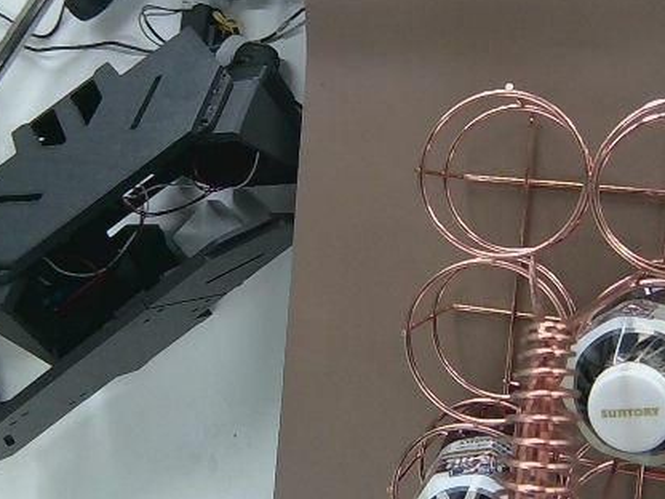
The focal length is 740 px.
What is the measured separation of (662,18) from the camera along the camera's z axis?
0.446 m

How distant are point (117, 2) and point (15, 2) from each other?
0.410 feet

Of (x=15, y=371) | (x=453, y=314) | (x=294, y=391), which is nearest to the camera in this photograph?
(x=453, y=314)

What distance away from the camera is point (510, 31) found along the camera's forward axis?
18.85 inches

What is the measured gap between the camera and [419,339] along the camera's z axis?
20.07 inches

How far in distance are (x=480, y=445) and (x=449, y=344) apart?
0.129 meters

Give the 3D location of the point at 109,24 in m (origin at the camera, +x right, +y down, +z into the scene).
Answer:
(-0.212, -0.214, 0.708)

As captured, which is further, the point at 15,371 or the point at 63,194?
the point at 15,371

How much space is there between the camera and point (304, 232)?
536 millimetres

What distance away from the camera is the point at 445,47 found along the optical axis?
49.5cm

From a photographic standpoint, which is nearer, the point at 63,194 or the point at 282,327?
the point at 63,194

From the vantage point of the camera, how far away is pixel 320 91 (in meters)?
0.528

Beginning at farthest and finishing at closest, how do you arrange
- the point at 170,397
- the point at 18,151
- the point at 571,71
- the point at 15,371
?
1. the point at 15,371
2. the point at 170,397
3. the point at 18,151
4. the point at 571,71

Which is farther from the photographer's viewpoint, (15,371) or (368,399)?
(15,371)

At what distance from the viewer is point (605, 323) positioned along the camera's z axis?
32.6 centimetres

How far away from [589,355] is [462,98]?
22.7 cm

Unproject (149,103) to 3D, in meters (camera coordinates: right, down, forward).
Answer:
(-0.134, -0.108, 0.549)

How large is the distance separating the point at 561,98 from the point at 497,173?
0.063 metres

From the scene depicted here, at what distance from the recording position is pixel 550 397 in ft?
1.082

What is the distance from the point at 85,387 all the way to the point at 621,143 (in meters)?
0.474

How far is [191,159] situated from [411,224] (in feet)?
0.622

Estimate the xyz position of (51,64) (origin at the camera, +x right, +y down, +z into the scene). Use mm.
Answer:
(-274, -181, 733)

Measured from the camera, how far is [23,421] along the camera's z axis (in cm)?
62.6
